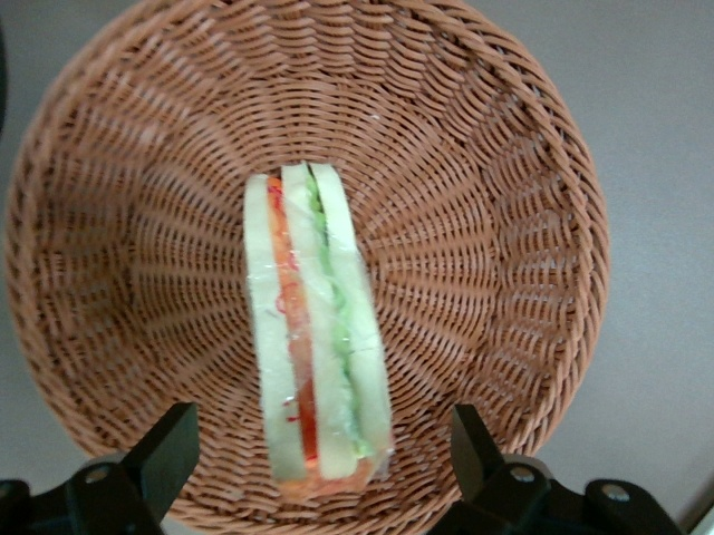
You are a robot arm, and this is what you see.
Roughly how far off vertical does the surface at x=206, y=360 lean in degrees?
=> 88
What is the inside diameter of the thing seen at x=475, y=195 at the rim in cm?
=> 27.4
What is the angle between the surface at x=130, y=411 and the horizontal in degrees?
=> 58
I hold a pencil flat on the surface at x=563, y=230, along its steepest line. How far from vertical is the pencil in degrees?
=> 26
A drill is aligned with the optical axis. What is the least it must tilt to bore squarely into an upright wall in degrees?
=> 82
